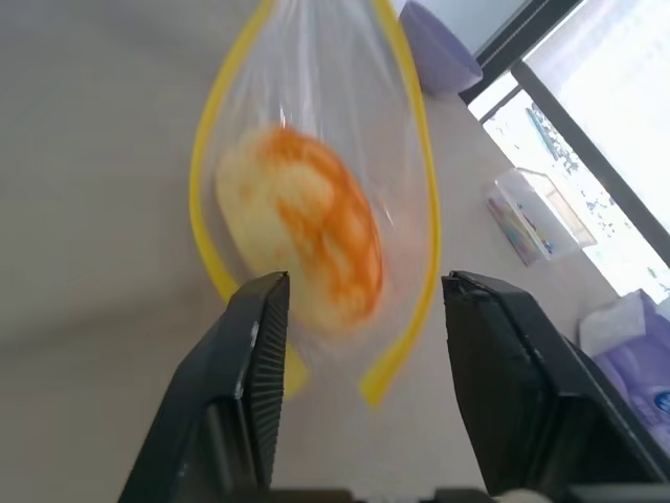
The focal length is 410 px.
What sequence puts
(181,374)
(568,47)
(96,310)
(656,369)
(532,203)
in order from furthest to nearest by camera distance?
1. (568,47)
2. (532,203)
3. (656,369)
4. (96,310)
5. (181,374)

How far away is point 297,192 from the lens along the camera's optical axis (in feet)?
0.489

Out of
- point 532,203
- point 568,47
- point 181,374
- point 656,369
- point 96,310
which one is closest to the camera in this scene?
point 181,374

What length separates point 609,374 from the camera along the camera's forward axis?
336mm

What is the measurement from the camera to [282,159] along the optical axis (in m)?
0.156

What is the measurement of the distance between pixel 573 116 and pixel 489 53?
21.1 centimetres

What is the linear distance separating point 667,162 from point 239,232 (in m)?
0.880

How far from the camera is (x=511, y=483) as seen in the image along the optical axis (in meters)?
0.069

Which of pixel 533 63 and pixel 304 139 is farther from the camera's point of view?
pixel 533 63

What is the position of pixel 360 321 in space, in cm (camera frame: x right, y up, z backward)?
(1.2, -2.7, -16.0)

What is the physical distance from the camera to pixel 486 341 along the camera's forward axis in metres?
0.073

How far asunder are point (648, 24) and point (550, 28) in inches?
6.28

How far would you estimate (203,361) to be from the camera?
66mm

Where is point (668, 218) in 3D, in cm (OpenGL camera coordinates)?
(61.0, 6.1, -73.3)

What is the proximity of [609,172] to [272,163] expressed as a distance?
83.8 cm

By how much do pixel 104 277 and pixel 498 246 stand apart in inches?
14.03

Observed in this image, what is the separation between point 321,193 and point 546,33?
880 mm

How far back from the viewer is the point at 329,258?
149 millimetres

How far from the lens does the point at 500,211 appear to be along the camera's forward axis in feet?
1.430

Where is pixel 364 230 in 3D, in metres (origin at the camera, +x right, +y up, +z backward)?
(0.013, 0.008, -0.153)

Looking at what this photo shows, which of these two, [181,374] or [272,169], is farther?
[272,169]

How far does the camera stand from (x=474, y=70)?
23.46 inches

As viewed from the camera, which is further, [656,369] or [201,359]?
[656,369]
